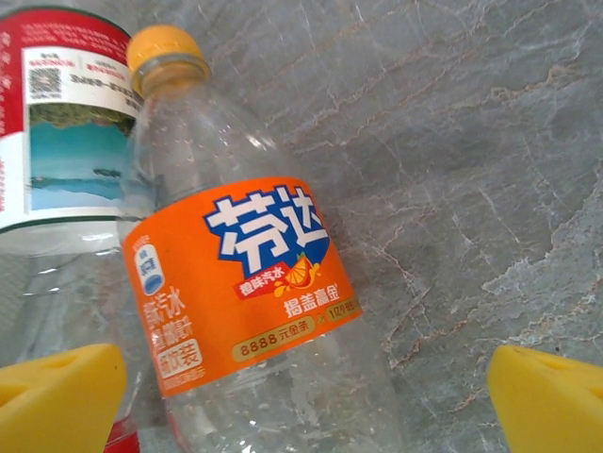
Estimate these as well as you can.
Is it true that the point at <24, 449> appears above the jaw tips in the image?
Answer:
No.
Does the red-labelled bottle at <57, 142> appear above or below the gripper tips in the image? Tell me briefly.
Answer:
In the image, the red-labelled bottle at <57, 142> is above the gripper tips.
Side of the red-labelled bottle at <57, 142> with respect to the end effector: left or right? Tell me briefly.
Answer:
Left, no doubt.
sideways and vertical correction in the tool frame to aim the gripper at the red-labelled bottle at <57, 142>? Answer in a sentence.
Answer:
Go 0.095 metres left and 0.040 metres up.
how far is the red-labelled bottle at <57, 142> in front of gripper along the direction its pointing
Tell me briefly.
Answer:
0.070 metres forward.
